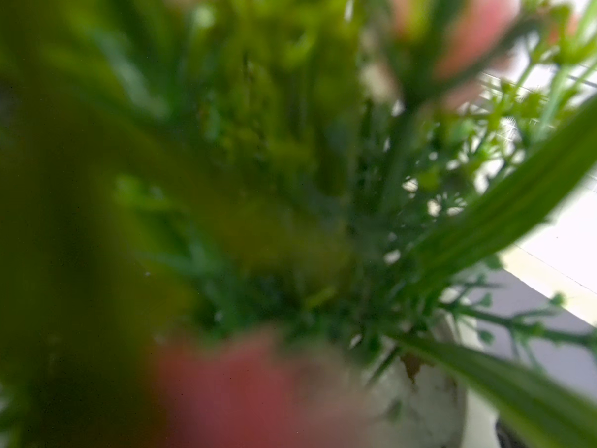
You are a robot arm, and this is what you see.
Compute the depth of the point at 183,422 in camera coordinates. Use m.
0.079
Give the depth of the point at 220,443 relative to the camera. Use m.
0.078
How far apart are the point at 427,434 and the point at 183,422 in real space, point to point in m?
0.069
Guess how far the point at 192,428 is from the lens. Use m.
0.079
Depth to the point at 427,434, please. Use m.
0.096
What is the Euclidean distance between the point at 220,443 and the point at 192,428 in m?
0.008
